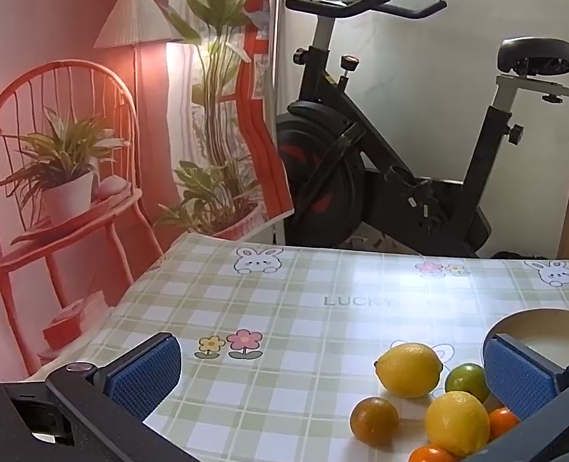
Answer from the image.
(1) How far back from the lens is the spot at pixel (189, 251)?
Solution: 74.0 cm
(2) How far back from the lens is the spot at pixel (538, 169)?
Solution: 138.9 cm
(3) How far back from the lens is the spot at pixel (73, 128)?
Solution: 88.6 cm
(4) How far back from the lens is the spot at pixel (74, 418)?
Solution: 7.8 cm
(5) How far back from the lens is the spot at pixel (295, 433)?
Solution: 40.8 cm
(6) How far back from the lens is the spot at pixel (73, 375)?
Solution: 9.3 cm
